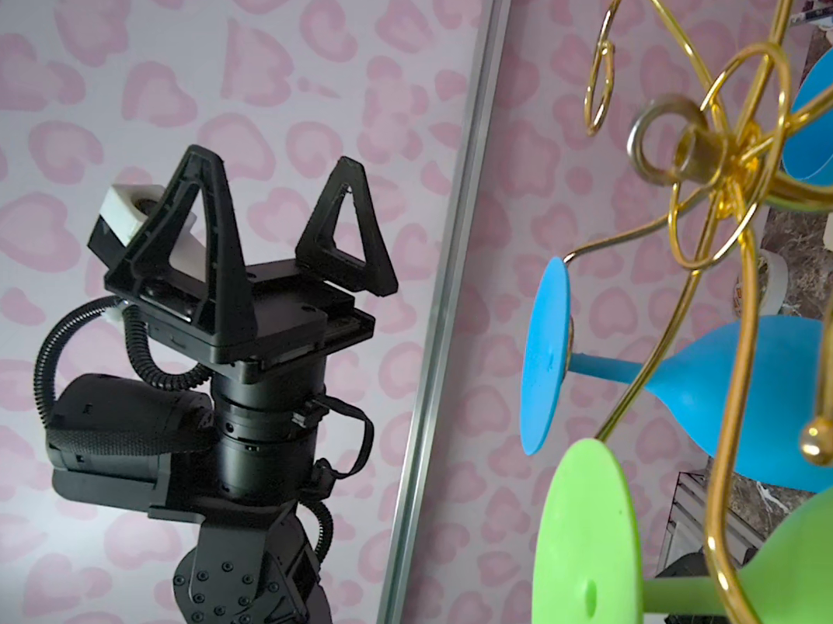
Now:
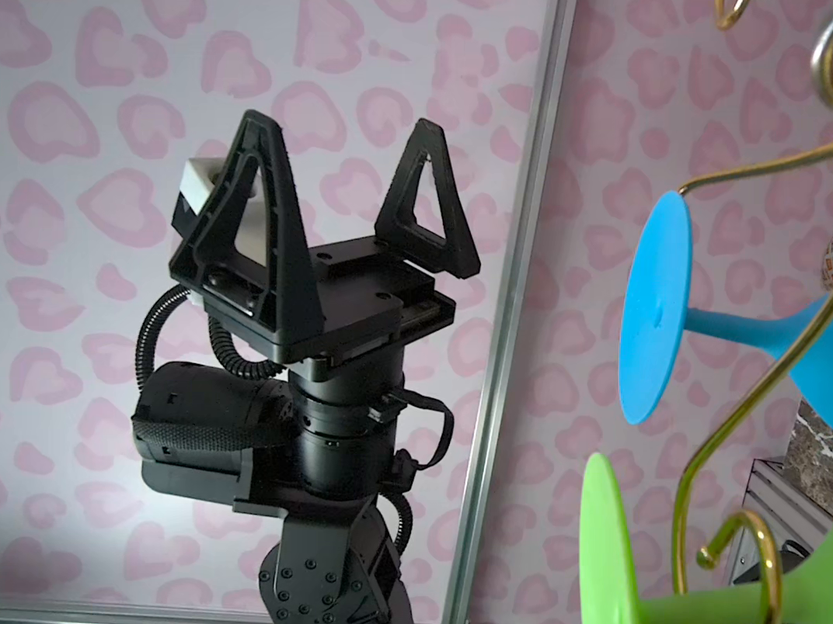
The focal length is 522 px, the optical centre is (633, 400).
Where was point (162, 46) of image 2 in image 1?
[79, 73]
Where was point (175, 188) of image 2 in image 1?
[93, 211]
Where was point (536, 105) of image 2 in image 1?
[465, 142]
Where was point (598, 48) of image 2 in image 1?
[524, 92]
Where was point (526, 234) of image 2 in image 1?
[456, 263]
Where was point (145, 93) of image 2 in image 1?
[60, 119]
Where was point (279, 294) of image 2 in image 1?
moved
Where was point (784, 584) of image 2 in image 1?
moved
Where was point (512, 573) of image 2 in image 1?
[445, 592]
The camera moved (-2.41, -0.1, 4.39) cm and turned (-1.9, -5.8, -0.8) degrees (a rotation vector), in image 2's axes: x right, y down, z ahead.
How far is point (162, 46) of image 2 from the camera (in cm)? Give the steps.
Match in image 1: (79, 73)
Lens distortion: small, but non-square pixels can throw off triangulation
Depth by eye ≈ 51.5 cm
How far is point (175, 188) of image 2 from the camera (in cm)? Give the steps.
Match in image 1: (93, 211)
Lens distortion: small, but non-square pixels can throw off triangulation
Depth by eye ≈ 54.3 cm
